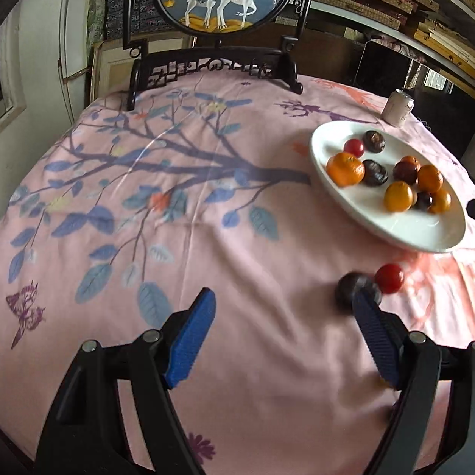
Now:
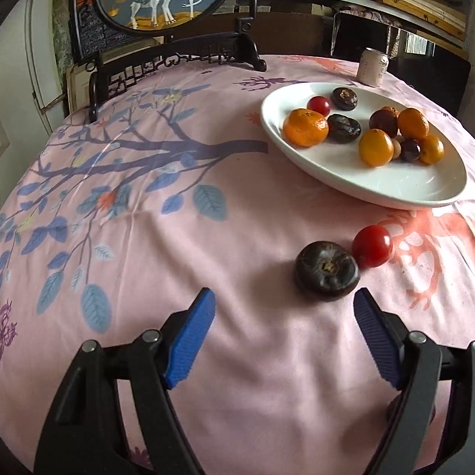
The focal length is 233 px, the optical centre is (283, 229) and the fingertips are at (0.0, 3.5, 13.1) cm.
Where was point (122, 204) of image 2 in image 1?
[178, 210]
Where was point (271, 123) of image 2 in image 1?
[319, 160]
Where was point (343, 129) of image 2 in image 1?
[374, 176]
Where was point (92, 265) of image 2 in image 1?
[149, 264]
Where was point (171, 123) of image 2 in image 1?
[219, 135]
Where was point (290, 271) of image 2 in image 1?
[331, 292]
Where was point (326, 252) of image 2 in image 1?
[360, 280]
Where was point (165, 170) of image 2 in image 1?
[221, 185]
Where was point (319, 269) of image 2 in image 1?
[354, 293]
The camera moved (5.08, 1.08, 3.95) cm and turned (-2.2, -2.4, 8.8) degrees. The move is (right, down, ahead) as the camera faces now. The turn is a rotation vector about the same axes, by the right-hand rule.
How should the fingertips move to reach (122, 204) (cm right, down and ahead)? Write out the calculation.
Same point in image 1: (178, 210)
Lens distortion: too large to triangulate
Depth by eye: about 17.5 cm
Right of the camera: about -14.7 cm
Down from the camera: about -2.2 cm
Offset = (right, down, depth) - fingertips = (-14.7, -2.2, 17.5) - (0.0, 3.5, 13.1) = (-14.7, -5.7, 4.4) cm
If I closed now, would that point be between the fingertips? no
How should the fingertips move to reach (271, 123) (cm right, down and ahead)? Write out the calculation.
Same point in image 1: (319, 160)
Lens distortion: small
With the camera's turn undone = (319, 160) rotated by (2.2, 2.4, -8.8) degrees = (318, 144)
Disparity in x = 318 - 271 = 47 px
Pixels from centre = 318 - 283 = 35 px
Depth = (focal length * move right - pixels from centre * move ahead) / disparity = (233 * 5.08 - 35 * 3.95) / 47 = (1183.64 - 138.25) / 47 = 1045.39 / 47 = 22.2 cm
Right of the camera: about -1.2 cm
Down from the camera: about -10.8 cm
Offset = (right, down, depth) - fingertips = (-1.2, -10.8, 22.2) - (0.0, 3.5, 13.1) = (-1.2, -14.3, 9.1) cm
If I closed now, would that point be between the fingertips? no
